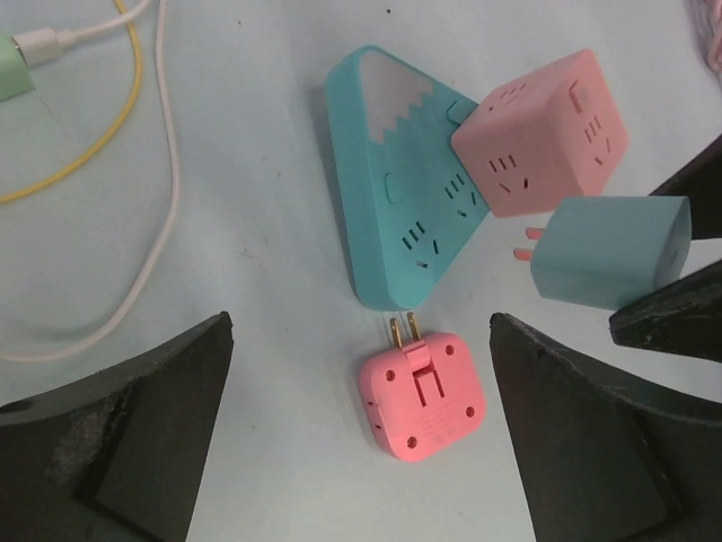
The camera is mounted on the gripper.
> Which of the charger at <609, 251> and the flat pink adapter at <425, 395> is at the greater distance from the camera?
The flat pink adapter.
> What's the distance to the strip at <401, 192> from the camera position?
22.4 cm.
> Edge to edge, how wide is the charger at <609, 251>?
5.3 cm.
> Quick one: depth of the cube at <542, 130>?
20.3 cm.
